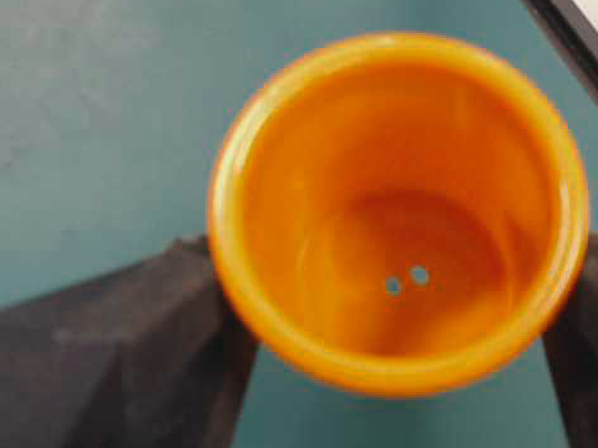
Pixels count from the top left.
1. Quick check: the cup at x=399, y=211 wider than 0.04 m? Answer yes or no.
Yes.
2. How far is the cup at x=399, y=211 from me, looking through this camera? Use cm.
17.2 cm.
